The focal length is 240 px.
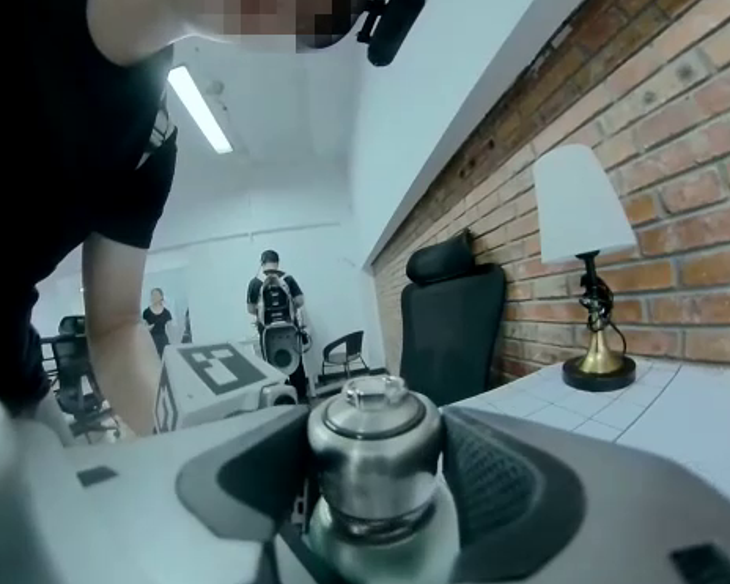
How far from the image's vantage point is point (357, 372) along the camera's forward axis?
2975 millimetres

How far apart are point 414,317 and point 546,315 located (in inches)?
21.34

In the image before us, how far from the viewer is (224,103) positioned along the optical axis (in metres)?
1.913

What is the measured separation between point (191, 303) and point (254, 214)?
1.470 meters

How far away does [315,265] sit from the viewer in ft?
10.231

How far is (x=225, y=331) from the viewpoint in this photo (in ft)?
9.262

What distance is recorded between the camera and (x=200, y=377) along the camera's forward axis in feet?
0.435

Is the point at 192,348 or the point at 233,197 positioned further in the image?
the point at 233,197

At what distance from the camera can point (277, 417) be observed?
0.298 ft

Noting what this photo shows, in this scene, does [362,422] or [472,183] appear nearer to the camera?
[362,422]

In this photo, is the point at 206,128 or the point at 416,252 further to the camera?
the point at 206,128

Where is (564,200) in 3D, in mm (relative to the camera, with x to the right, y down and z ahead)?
(301, -138, 283)

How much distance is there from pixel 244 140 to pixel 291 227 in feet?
4.335

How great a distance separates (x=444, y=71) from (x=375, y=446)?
0.886 metres

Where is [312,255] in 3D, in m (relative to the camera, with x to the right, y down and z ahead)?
(-0.706, -0.484, 3.124)

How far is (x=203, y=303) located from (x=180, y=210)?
56.79 inches

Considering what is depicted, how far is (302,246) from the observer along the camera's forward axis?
3119 mm

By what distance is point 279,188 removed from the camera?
3.155 metres

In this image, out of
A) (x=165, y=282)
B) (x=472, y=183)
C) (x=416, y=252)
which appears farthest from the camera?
(x=165, y=282)

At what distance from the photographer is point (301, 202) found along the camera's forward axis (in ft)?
10.448

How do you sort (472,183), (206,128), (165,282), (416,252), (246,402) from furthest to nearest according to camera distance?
(165,282) → (206,128) → (416,252) → (472,183) → (246,402)

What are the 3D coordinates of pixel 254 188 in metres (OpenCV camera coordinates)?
(-1.600, -1.486, 3.092)

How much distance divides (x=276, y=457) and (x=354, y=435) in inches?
1.26
